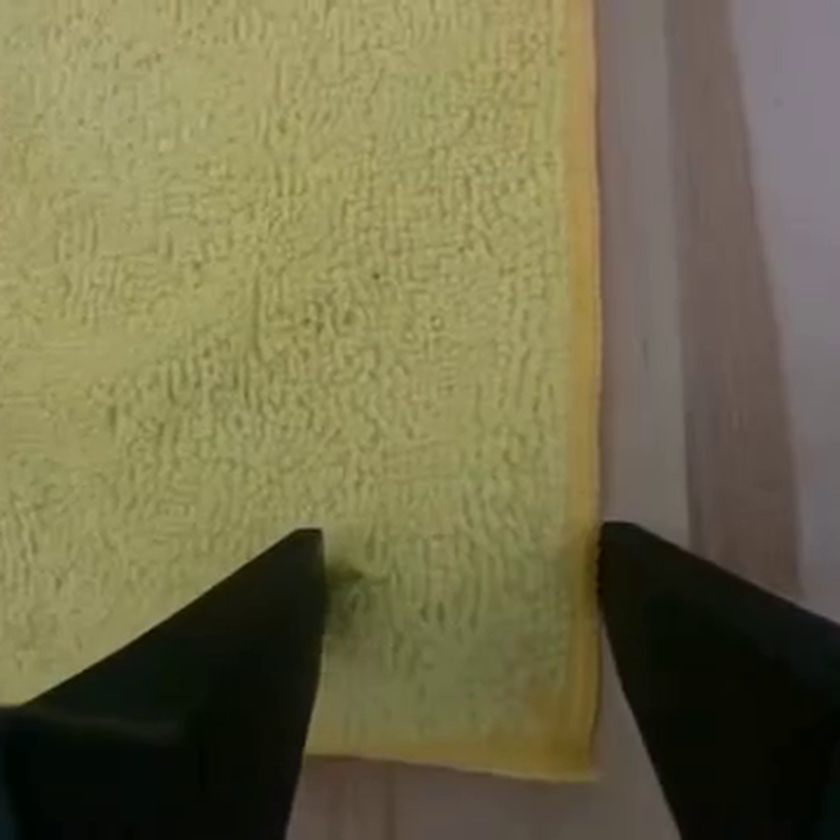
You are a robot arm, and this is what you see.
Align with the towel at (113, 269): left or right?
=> Easy: left.
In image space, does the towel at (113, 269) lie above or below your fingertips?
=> In the picture, the towel at (113, 269) is above the fingertips.
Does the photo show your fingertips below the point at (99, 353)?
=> Yes.
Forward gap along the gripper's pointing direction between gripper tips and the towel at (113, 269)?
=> 2.9 cm or so.
